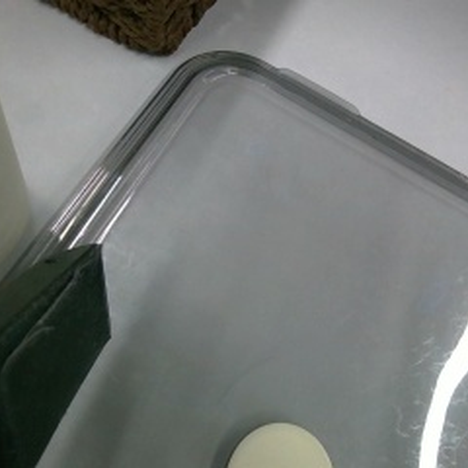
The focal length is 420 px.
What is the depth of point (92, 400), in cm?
12.6
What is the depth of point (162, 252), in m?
0.15
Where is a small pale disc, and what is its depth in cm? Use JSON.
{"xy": [279, 449], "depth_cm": 13.1}
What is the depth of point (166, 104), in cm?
17.2
